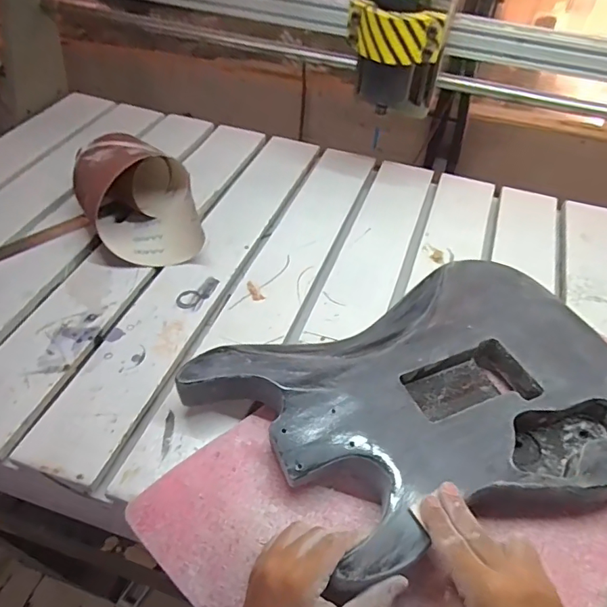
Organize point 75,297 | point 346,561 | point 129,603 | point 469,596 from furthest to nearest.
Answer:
point 129,603 > point 75,297 > point 346,561 > point 469,596

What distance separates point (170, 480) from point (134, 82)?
3.298ft

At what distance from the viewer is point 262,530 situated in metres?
0.384

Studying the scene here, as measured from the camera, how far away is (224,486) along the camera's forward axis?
1.336ft

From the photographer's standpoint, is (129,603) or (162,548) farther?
(129,603)

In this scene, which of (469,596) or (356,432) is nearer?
(469,596)

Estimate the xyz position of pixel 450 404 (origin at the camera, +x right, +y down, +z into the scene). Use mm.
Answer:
(149, 104, 465)

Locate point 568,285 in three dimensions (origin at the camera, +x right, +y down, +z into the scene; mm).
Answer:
(363, -20, 649)

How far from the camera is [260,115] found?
115.2 centimetres

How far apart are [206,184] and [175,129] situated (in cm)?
20.9

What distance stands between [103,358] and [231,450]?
199mm

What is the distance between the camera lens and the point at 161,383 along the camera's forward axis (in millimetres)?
509

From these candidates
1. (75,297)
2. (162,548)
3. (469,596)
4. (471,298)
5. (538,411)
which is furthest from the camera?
(75,297)

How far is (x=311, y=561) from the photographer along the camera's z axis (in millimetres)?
316

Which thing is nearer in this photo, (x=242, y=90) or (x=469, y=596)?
(x=469, y=596)

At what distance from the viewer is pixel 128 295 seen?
601 mm

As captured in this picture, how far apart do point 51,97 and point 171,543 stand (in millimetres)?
900

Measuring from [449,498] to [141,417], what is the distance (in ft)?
1.033

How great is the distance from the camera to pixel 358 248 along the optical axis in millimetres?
691

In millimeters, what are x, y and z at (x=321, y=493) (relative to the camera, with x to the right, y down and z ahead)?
(17, 176, 411)

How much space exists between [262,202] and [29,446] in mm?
472

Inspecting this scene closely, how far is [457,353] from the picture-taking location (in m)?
0.482

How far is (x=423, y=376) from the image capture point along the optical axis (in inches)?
18.93
